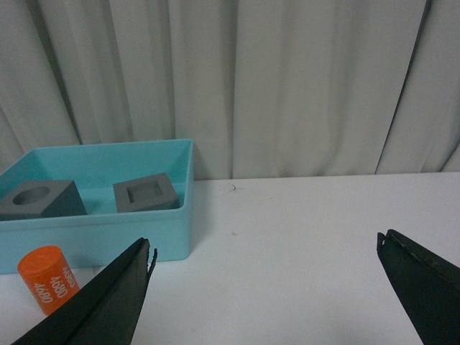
Query: If the arm is centered on the orange cylinder located at x=47, y=274 and needs to be centered on the square-recess cube located at x=149, y=193, does it move right or left in the camera view?
Result: Right.
Query: If grasping right here misses the square-recess cube located at x=149, y=193, was the gripper too far to the right or left in the camera view?
Result: Right.
Query: If this photo were printed on thin paper and viewed from the back against a light, which side would the orange cylinder located at x=47, y=274 be on, right or left?
Result: Right.
